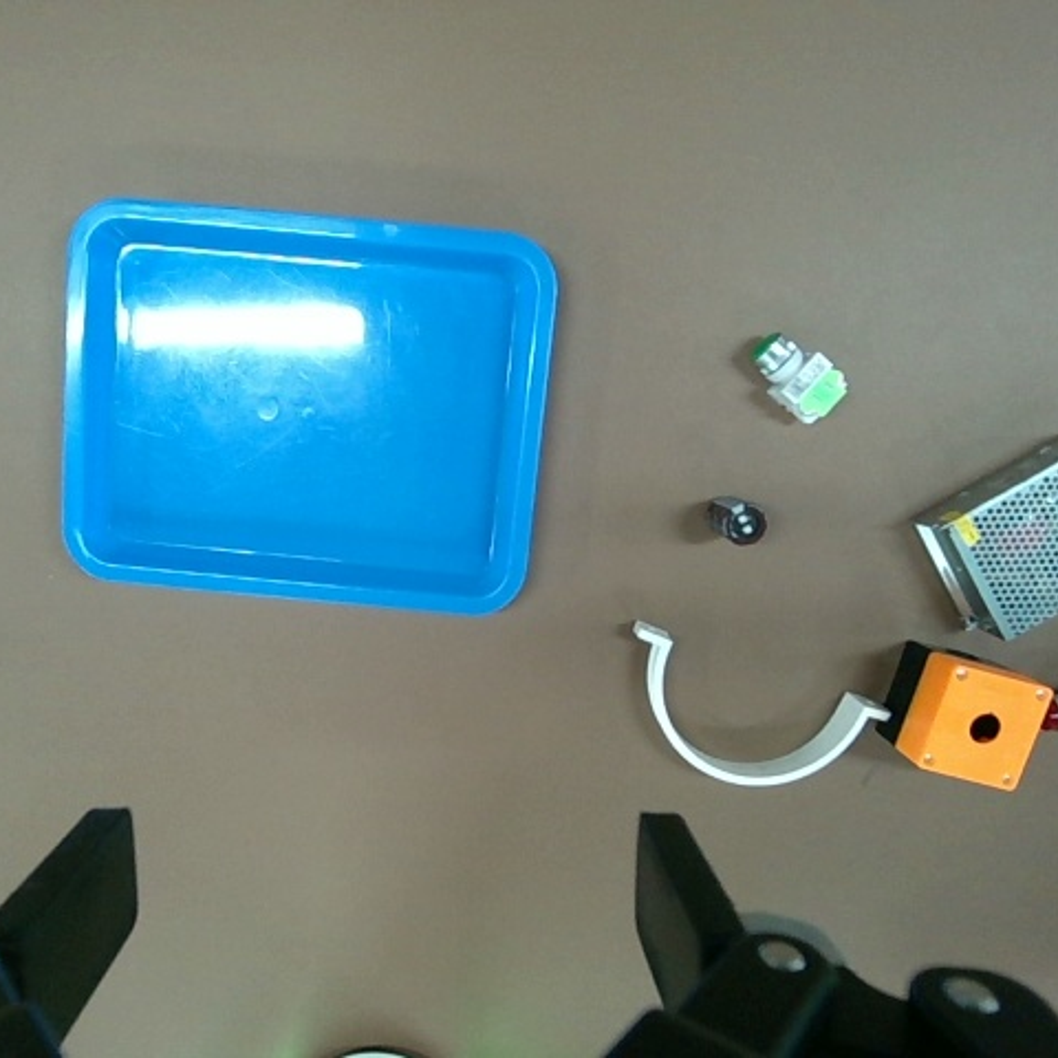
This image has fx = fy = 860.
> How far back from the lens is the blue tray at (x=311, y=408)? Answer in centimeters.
61.8 centimeters
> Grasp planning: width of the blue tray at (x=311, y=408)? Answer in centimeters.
33.4 centimeters
